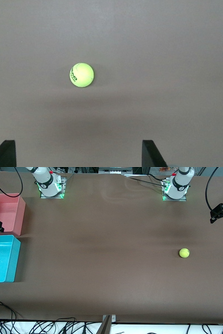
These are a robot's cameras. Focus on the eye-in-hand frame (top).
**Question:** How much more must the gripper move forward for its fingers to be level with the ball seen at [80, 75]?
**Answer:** 40.2cm

